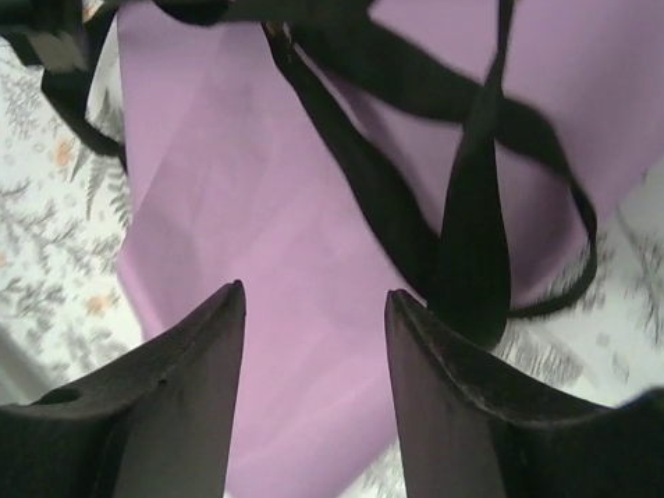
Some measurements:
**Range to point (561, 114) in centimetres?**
17.9 cm

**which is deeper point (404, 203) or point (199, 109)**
point (199, 109)

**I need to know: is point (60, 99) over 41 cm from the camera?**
no

